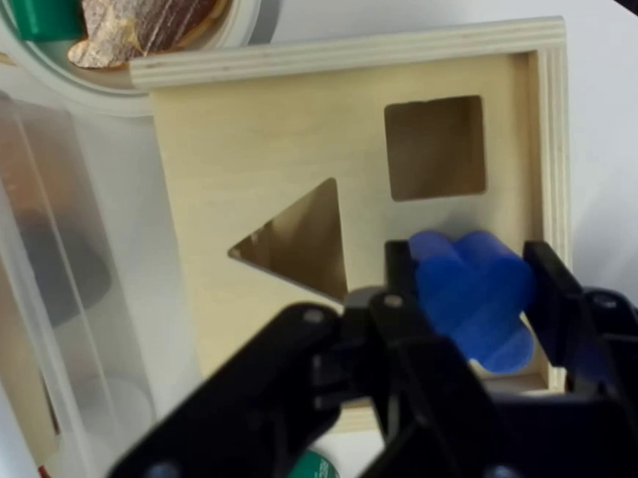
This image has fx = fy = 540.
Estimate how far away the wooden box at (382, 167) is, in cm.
18.4
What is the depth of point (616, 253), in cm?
33.6
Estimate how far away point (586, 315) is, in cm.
12.1
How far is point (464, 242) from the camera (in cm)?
18.2
